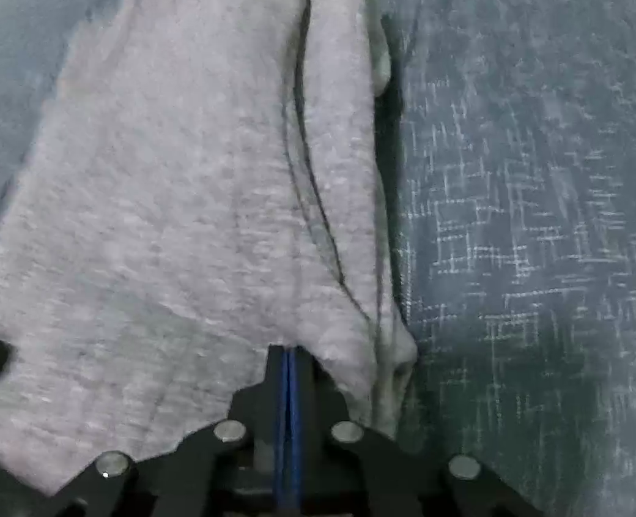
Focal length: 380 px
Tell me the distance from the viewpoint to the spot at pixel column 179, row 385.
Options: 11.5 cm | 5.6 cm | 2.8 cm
11.5 cm

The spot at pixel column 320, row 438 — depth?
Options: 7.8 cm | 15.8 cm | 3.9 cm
7.8 cm

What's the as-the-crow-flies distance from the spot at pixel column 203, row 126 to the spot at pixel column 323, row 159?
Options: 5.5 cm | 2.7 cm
5.5 cm

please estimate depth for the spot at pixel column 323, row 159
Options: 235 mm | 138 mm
138 mm

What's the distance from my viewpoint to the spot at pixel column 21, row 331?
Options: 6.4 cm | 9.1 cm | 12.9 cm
12.9 cm

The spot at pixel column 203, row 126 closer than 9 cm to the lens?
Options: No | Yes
No

